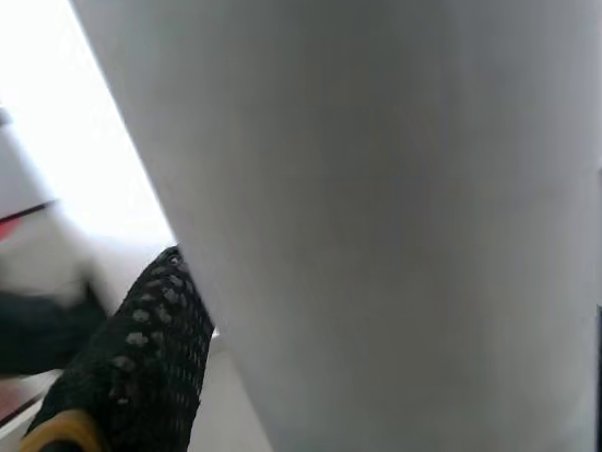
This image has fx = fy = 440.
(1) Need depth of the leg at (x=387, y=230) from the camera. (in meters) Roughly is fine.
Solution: 0.05 meters
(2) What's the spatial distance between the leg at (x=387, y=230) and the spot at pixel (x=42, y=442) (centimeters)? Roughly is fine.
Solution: 5 centimeters
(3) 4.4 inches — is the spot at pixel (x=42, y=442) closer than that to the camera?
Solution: yep
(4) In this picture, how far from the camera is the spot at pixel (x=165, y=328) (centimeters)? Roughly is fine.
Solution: 6 centimeters
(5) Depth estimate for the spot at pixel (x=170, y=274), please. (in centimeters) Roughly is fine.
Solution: 7 centimeters
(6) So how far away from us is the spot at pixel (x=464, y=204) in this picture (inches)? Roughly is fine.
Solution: 2 inches
